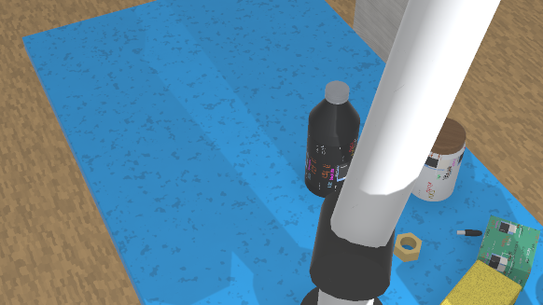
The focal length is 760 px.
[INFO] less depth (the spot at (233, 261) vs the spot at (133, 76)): the spot at (233, 261)
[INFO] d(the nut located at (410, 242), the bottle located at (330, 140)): 6.7 in
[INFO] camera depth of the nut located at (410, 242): 39.0 in
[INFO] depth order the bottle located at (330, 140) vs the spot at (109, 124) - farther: the spot at (109, 124)
